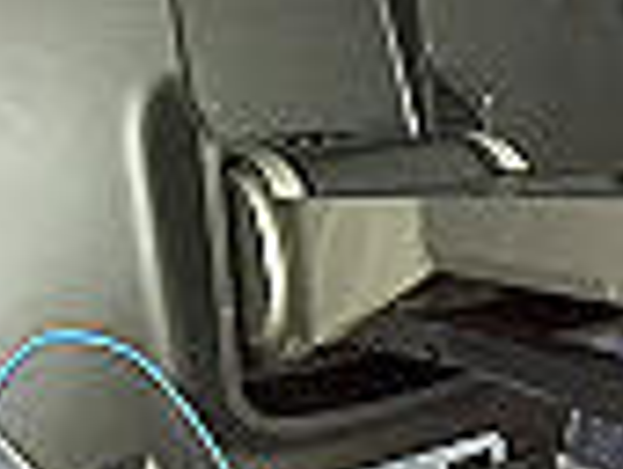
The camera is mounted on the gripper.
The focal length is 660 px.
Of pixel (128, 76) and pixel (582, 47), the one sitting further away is pixel (582, 47).
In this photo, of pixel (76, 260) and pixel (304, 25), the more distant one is pixel (304, 25).
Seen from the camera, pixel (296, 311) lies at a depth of 34.4cm.
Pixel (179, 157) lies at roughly 38.7cm from the camera.
